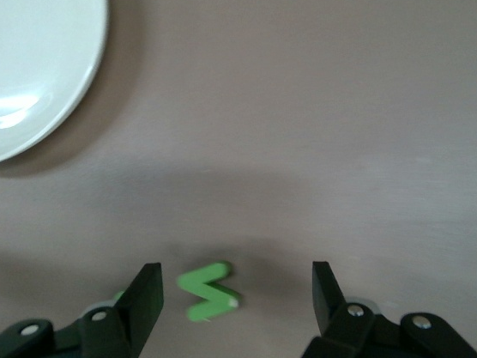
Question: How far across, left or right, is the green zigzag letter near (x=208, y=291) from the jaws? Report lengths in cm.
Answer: Left: 2.0 centimeters

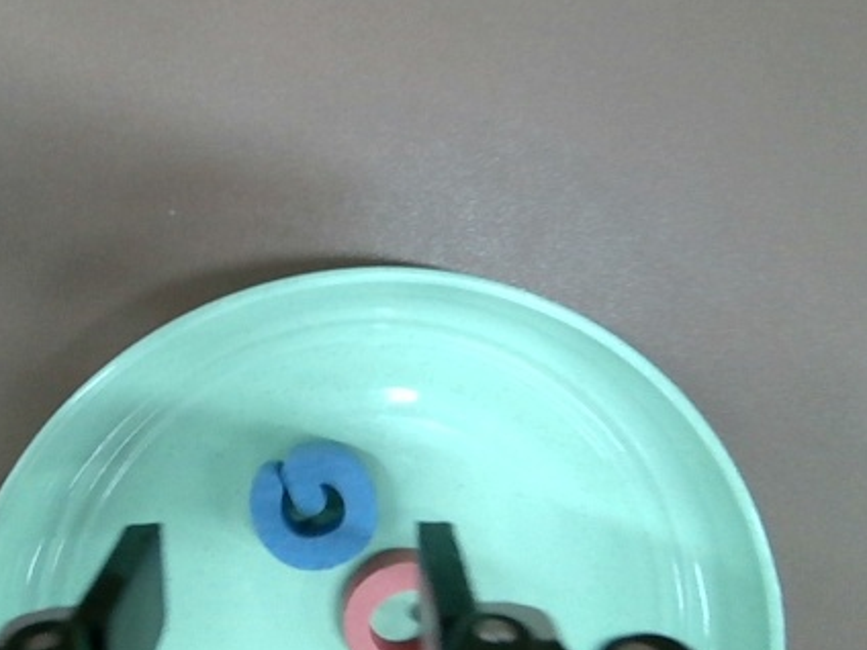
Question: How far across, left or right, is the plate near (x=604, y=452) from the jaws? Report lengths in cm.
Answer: Right: 7.8 centimeters

